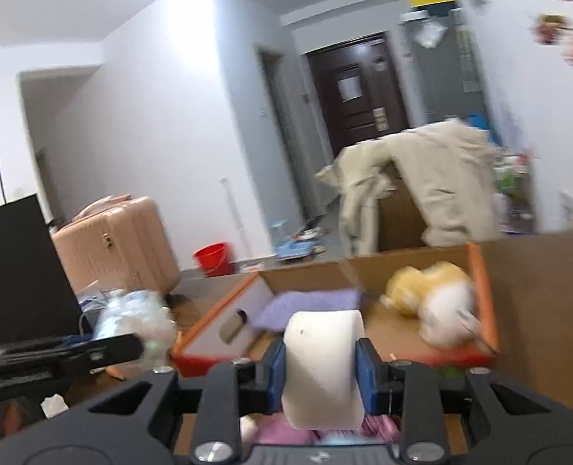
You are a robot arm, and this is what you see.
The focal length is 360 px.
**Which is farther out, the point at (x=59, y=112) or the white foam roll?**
The point at (x=59, y=112)

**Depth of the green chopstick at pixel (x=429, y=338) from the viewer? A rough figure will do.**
No green chopstick in view

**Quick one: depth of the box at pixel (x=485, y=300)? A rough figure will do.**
About 0.3 meters

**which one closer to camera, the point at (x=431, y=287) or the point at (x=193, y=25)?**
The point at (x=431, y=287)

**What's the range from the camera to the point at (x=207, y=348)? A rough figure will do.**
About 0.4 meters

